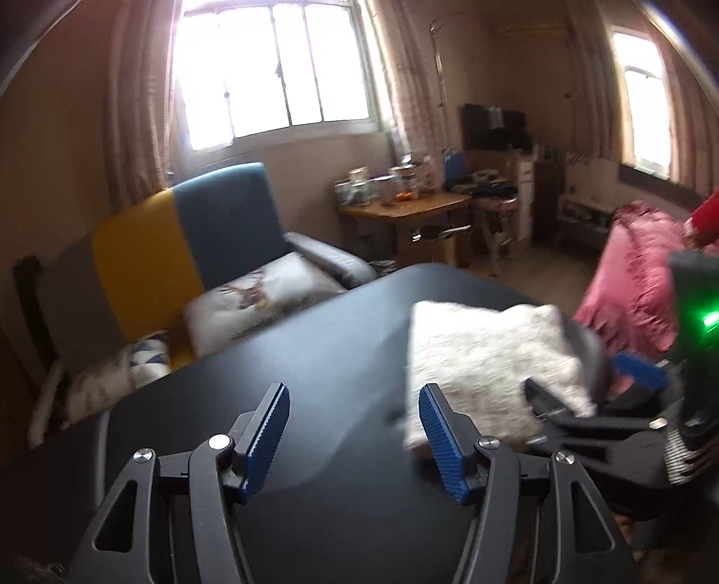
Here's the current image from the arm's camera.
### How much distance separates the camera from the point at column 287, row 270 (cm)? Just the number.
91.0

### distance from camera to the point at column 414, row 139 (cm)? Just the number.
127.8

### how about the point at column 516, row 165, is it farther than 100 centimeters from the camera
yes

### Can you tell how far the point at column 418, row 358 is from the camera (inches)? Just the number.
13.2

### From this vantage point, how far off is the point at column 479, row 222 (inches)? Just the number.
58.9

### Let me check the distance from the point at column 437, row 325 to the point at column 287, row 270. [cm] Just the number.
64.9

